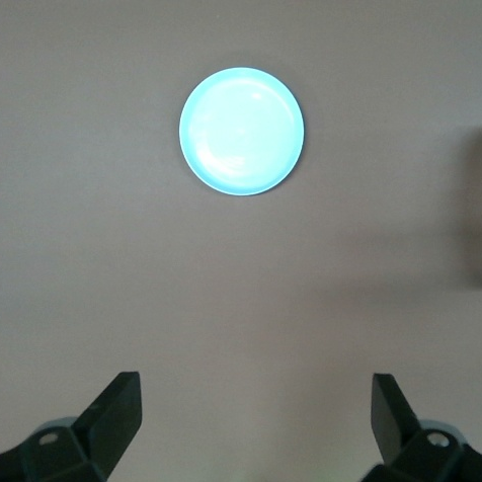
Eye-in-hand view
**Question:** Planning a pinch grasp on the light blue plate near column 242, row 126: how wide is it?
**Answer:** Roughly 184 millimeters.

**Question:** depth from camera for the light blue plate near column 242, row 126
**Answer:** About 592 millimeters from the camera.

